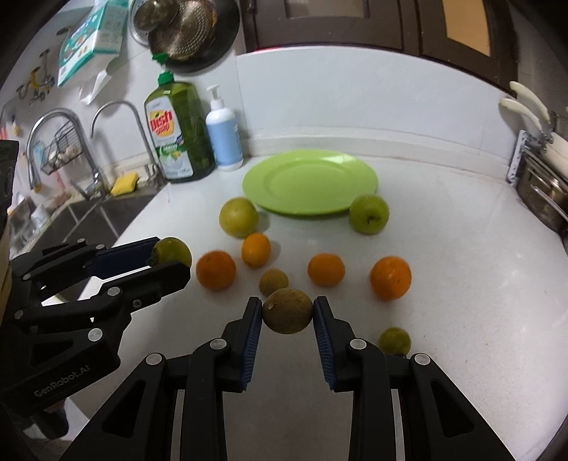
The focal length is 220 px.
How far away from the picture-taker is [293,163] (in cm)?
40.5

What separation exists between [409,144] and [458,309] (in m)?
0.38

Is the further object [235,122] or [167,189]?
[167,189]

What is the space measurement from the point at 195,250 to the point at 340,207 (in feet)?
0.65

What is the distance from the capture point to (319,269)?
0.20m

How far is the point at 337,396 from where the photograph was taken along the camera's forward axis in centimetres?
13.7

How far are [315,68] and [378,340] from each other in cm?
46.4

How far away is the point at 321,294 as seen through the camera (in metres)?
0.21

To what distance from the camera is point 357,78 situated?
0.33m

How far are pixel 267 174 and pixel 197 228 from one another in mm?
159

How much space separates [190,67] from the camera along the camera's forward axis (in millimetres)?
325

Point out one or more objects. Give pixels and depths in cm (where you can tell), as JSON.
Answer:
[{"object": "pump bottle", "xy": [224, 137], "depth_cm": 37.7}, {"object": "small green fruit", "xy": [394, 341], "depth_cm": 14.1}, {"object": "small brown fruit", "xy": [273, 282], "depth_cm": 19.9}, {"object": "sink", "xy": [89, 216]}, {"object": "green plate", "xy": [309, 181], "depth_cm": 35.9}, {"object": "dish soap bottle", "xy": [179, 137], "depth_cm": 34.8}]

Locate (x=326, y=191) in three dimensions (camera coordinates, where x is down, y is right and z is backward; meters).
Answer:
(-0.081, 0.062, -0.329)

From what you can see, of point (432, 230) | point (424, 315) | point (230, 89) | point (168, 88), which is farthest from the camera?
point (230, 89)

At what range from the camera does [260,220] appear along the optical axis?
301mm

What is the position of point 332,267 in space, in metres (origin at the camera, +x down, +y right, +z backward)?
(0.022, 0.042, -0.199)

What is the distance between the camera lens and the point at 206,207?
34.1cm

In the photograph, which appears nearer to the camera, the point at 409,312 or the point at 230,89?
the point at 409,312
